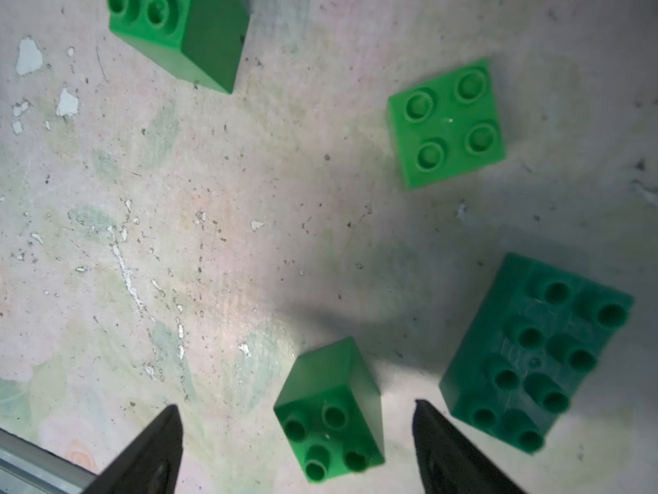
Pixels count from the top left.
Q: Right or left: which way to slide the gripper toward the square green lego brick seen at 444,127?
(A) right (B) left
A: (A) right
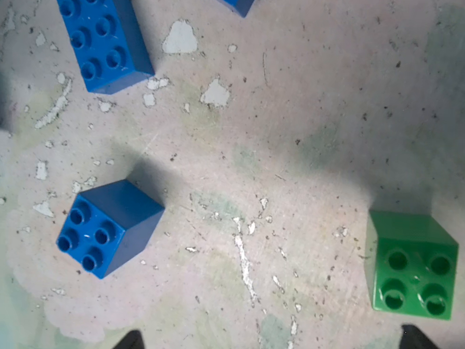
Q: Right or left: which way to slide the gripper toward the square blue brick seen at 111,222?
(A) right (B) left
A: (B) left
